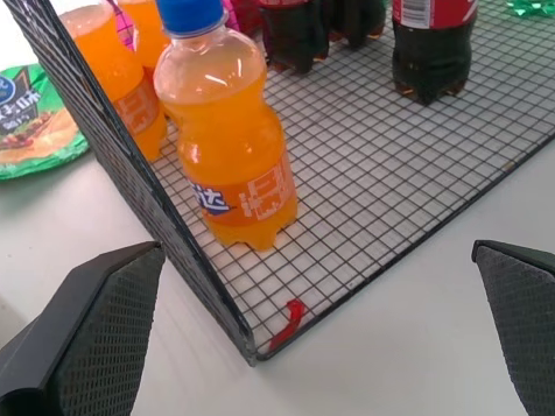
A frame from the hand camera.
From the lens, the surface at (459, 161) is about 12.5in away.
The range from the camera to the surface at (521, 127) is 13.0in.
The image puts the surface at (430, 168) at a depth of 12.5in.
The depth gap between the surface at (461, 149) and the farther surface at (352, 46) is 4.6in.
Seen from the camera, the surface at (325, 47) lies at a depth of 16.6in.
